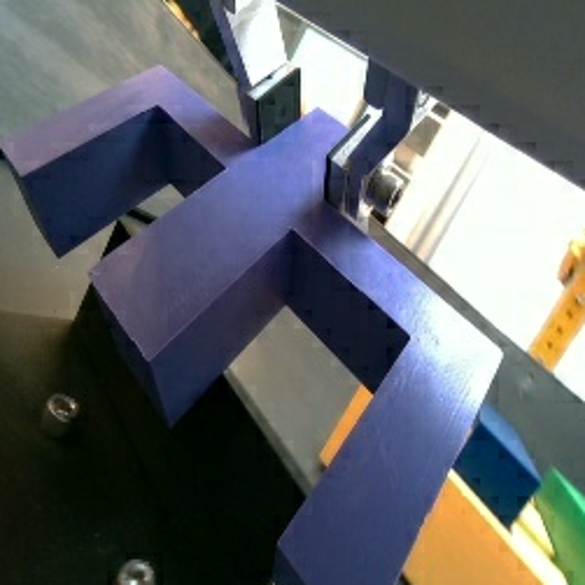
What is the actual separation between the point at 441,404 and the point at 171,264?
0.108m

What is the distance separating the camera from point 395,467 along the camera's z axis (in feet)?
0.375

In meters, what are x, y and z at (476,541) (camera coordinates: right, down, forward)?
(0.097, 0.098, 0.191)

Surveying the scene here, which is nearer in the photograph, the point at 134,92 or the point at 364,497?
the point at 364,497

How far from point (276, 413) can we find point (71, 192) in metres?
0.159

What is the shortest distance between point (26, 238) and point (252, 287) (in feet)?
0.449

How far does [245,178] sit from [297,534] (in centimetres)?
11.9

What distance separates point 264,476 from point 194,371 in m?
0.051

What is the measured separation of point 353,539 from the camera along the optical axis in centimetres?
10.3

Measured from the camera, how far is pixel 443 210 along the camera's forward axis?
0.706 m

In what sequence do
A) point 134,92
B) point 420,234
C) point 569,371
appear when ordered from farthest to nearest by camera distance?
point 569,371 → point 420,234 → point 134,92

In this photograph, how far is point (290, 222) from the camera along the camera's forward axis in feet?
0.531

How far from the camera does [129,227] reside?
21.5 cm

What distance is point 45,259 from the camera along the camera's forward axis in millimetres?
194

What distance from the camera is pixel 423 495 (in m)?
0.111

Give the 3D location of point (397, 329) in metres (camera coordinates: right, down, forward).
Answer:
(0.041, 0.011, 0.141)

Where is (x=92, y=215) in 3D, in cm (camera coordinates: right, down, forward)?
(-11.2, -3.2, 20.0)

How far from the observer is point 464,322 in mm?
143

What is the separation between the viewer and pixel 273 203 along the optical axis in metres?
0.167

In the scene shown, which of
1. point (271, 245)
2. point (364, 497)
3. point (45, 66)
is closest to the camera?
point (364, 497)

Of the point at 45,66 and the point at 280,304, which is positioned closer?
the point at 280,304

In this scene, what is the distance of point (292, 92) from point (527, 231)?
3.891 ft

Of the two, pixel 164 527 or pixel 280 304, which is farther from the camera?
pixel 280 304
